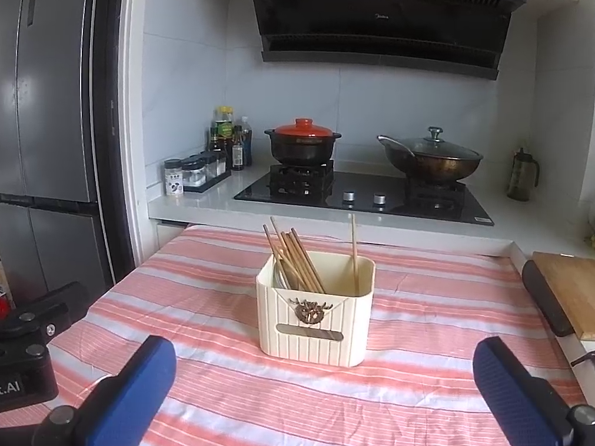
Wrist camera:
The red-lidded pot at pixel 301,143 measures 204 mm across.
